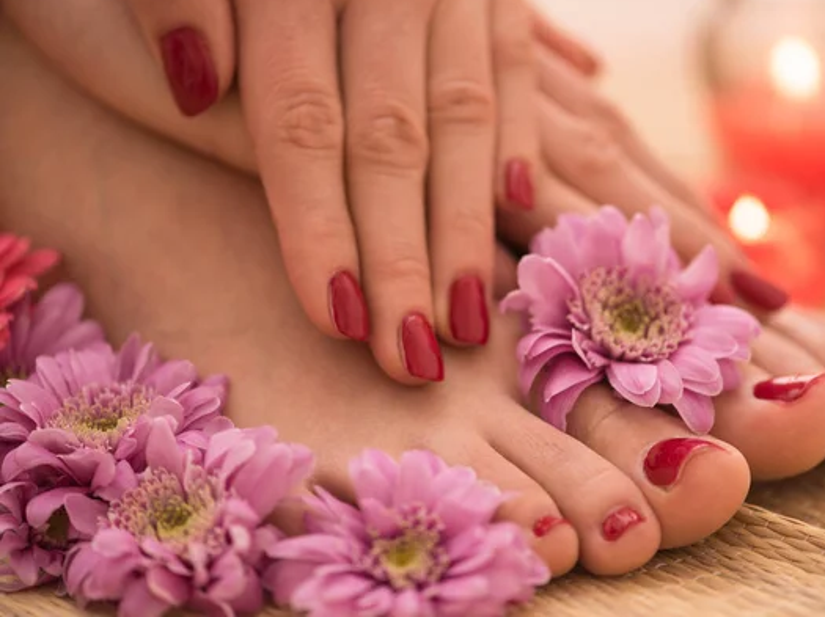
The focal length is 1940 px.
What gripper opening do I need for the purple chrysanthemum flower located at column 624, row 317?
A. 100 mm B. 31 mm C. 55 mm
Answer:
C
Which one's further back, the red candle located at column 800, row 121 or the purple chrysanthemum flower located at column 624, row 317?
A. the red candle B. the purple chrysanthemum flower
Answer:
A
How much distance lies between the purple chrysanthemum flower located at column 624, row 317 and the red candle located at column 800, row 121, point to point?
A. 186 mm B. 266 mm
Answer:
B
